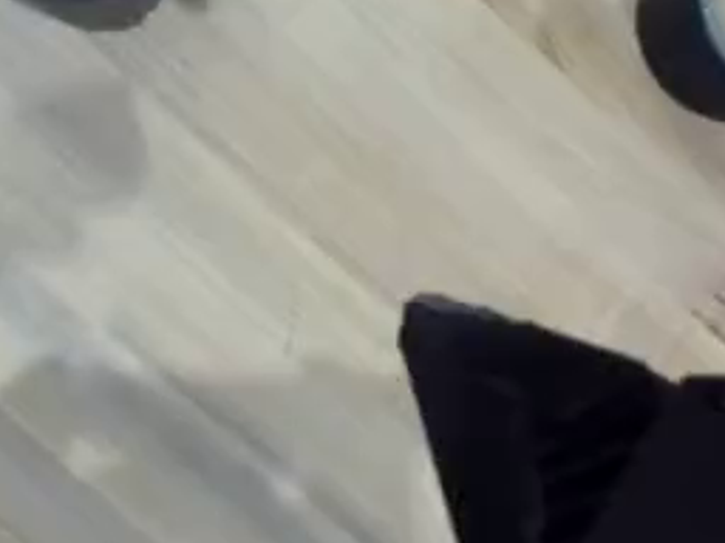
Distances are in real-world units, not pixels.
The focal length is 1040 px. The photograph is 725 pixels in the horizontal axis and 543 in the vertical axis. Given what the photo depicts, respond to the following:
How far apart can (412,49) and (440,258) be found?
3.77 inches

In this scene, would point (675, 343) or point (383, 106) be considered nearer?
point (383, 106)

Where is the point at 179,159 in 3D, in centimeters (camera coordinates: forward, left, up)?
(44.8, 8.0, 4.9)

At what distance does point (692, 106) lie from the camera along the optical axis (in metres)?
0.51

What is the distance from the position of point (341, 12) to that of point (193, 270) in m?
0.13

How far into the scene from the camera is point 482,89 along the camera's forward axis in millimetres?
490

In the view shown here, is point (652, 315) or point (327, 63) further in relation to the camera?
point (652, 315)

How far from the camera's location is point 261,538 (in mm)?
454

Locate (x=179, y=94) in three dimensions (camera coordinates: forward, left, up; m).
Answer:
(0.449, 0.080, 0.078)

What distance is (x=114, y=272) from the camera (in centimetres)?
43.9

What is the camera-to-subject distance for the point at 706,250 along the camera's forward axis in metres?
0.52

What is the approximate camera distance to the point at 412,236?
1.568ft

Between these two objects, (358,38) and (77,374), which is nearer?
(77,374)

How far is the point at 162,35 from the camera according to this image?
44.8cm

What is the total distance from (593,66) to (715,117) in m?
0.06

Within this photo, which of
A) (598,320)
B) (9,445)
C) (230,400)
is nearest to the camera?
(9,445)

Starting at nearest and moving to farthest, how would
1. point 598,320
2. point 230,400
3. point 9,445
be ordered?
point 9,445
point 230,400
point 598,320

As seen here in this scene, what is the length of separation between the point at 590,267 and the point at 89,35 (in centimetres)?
25.0

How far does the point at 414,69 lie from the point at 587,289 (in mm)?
128

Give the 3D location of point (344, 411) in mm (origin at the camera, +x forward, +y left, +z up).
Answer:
(467, 9, -62)

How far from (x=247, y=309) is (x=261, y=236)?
0.03m

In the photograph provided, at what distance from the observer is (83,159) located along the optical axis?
0.44 meters

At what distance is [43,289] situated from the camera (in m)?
0.43
